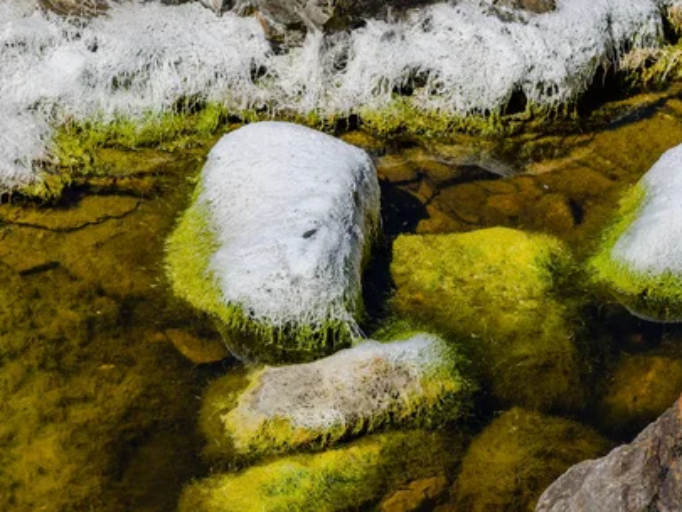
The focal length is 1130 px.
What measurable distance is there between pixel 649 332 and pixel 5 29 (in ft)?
22.2

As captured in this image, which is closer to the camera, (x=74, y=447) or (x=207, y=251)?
(x=74, y=447)

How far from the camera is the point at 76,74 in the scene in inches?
437

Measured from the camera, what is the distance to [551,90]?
12.0 metres

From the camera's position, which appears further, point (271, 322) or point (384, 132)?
point (384, 132)

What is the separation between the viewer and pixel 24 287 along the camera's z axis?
9.34m

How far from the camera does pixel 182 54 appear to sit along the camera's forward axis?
37.6 ft

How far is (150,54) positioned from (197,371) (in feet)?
13.1

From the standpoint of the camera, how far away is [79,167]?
1072cm

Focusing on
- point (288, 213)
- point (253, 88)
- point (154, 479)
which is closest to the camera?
point (154, 479)

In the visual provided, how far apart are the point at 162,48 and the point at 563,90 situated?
4.19 m

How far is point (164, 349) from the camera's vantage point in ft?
29.3

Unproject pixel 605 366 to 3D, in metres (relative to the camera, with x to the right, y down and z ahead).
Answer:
(2.10, 0.88, 9.06)

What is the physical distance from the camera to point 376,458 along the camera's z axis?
322 inches

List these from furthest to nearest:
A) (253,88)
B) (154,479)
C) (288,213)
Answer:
(253,88)
(288,213)
(154,479)

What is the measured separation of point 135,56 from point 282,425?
4.77 m

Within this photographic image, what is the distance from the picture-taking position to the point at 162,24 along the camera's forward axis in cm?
1162

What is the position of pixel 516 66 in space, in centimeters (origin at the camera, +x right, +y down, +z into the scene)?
(182, -197, 1184)

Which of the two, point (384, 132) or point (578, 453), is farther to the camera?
point (384, 132)

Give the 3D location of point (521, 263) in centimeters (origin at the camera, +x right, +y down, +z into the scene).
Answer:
(158, 7, 1002)

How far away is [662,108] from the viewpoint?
40.6 ft

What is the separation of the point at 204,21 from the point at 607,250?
4751 mm

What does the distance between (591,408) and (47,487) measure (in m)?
4.06
